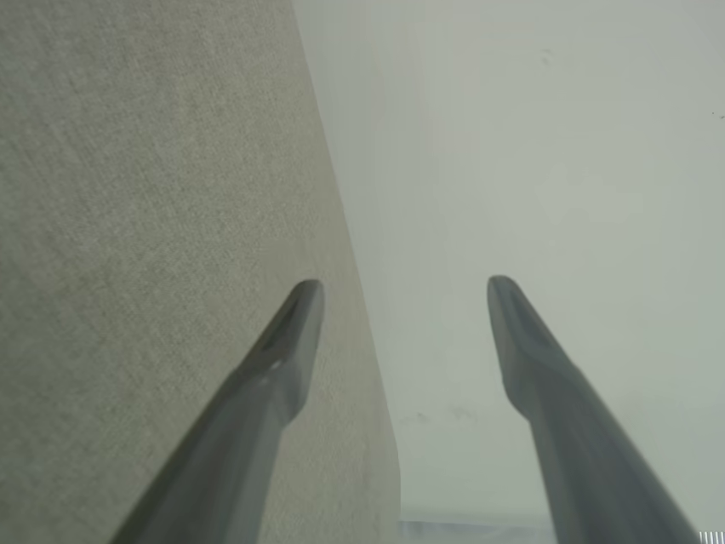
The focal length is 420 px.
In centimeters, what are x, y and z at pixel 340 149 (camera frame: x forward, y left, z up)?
(63.2, 3.2, 18.6)

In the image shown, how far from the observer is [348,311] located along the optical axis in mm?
424

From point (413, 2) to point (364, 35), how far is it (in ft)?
0.25

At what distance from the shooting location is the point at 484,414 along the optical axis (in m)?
0.94

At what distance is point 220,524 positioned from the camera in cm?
6.2

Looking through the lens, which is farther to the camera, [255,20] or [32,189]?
[255,20]

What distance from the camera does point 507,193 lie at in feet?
2.04

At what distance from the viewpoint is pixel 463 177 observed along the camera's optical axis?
621 mm

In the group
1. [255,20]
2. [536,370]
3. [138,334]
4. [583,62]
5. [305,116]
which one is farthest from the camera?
[583,62]

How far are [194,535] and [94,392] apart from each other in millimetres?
125

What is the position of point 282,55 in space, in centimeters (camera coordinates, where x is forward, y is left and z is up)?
(31.0, 5.9, 16.0)

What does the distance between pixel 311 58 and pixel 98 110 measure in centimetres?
46.5

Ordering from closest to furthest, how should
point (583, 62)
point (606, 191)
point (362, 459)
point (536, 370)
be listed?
point (536, 370) → point (362, 459) → point (583, 62) → point (606, 191)

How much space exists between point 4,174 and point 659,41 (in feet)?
2.12

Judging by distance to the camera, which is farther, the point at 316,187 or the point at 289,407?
the point at 316,187

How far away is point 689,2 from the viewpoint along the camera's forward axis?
0.44 m

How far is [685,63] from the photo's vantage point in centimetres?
47.3

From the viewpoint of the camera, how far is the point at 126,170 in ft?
0.57

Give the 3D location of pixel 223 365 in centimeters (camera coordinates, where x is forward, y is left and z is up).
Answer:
(22.7, 7.1, -4.8)

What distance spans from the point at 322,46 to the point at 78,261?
1.637 ft

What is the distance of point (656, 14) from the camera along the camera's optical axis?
0.45 m

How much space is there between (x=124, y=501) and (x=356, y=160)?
21.29 inches

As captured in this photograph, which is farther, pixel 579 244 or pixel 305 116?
pixel 579 244
